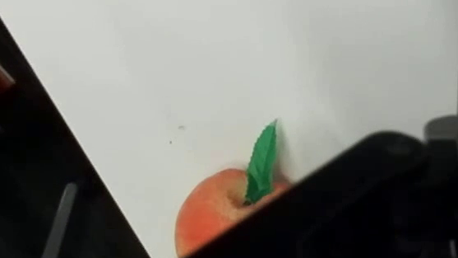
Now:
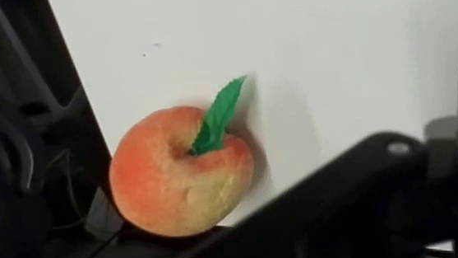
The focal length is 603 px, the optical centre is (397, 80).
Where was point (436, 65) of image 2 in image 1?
[435, 52]
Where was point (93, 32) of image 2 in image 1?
[116, 137]
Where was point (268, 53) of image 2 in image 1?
[288, 96]
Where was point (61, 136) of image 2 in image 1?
out of view
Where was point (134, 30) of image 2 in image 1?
[157, 121]
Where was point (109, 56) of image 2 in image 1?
[136, 155]
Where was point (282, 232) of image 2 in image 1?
on the gripper
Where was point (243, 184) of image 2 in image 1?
hidden
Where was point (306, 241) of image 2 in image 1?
on the gripper
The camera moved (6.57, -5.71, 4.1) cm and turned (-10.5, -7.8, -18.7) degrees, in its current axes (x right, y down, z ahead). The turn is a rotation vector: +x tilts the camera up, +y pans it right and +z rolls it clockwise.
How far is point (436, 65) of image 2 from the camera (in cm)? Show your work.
Same point in image 1: (435, 52)
Lens distortion: small
Without the rotation = (435, 52) rotated by (10.5, 7.8, 18.7) degrees = (545, -33)
Disparity in x = 545 - 436 = 109 px
Pixels from centre = 545 - 397 = 148 px
Depth = (focal length · move right - pixels from centre · move ahead) / disparity = (603 · 6.57 - 148 · 4.1) / 109 = (3961.71 - 606.8) / 109 = 3354.91 / 109 = 30.8 cm
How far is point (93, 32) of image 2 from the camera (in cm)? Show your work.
Same point in image 1: (116, 137)
Lens distortion: small
Without the rotation = (116, 137) rotated by (10.5, 7.8, 18.7) degrees = (221, -49)
Disparity in x = 221 - 93 = 128 px
Pixels from centre = 221 - 397 = -176 px
Depth = (focal length · move right - pixels from centre · move ahead) / disparity = (603 · 6.57 - (-176) · 4.1) / 128 = (3961.71 - (-721.6)) / 128 = 4683.31 / 128 = 36.6 cm
